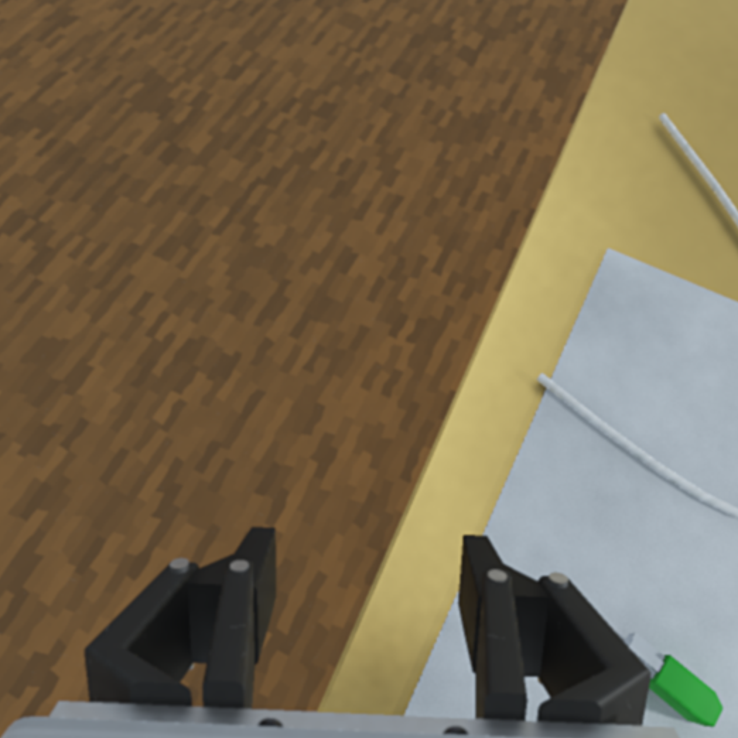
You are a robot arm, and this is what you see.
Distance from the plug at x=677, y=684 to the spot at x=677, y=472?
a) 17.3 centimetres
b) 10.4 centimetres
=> b) 10.4 centimetres
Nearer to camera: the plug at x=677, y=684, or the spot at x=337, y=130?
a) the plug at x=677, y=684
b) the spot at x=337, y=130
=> a) the plug at x=677, y=684
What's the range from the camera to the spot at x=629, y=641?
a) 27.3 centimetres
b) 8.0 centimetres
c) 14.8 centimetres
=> a) 27.3 centimetres
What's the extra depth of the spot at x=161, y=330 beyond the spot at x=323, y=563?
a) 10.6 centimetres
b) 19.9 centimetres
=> b) 19.9 centimetres
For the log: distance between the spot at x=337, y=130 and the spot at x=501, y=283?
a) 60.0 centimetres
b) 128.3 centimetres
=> a) 60.0 centimetres
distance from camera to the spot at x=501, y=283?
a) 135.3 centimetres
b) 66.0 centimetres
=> a) 135.3 centimetres
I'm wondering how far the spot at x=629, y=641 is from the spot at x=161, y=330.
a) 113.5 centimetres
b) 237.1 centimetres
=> a) 113.5 centimetres
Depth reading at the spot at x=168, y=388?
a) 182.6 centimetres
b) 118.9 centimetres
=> b) 118.9 centimetres
